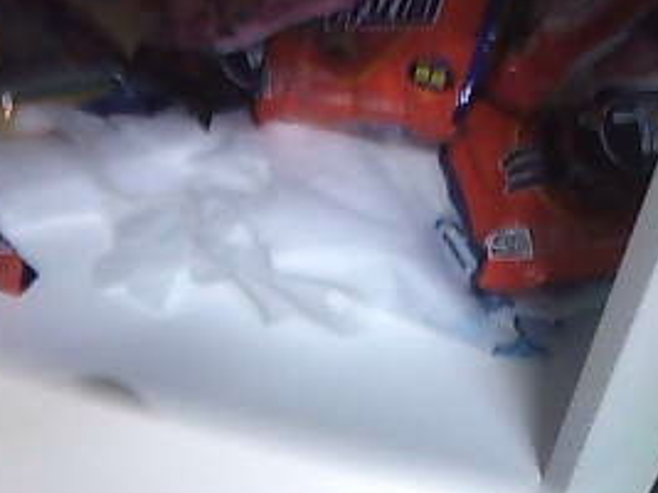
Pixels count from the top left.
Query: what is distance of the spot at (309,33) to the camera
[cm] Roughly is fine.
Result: About 75cm from the camera.
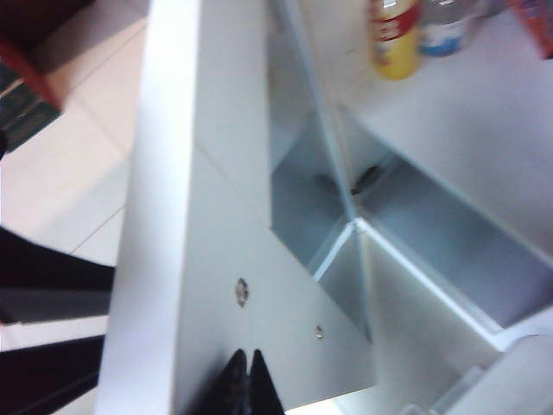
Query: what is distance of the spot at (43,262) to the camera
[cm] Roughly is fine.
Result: About 12cm from the camera.
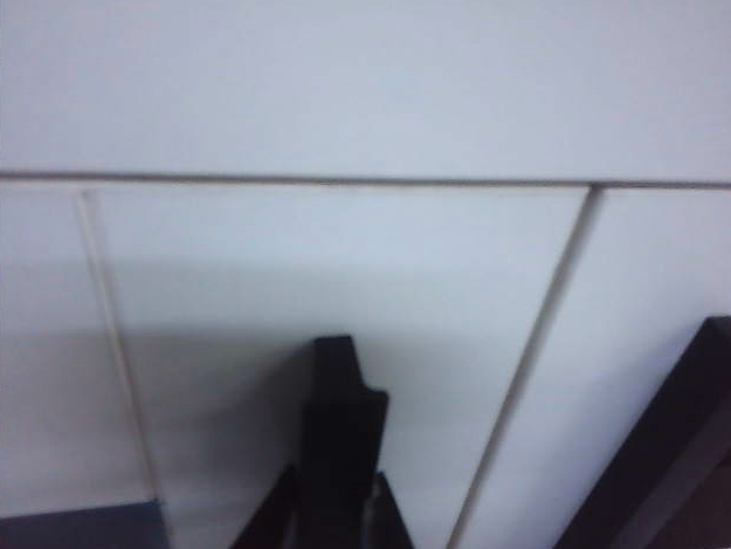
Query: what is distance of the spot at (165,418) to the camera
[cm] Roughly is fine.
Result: About 9cm from the camera.
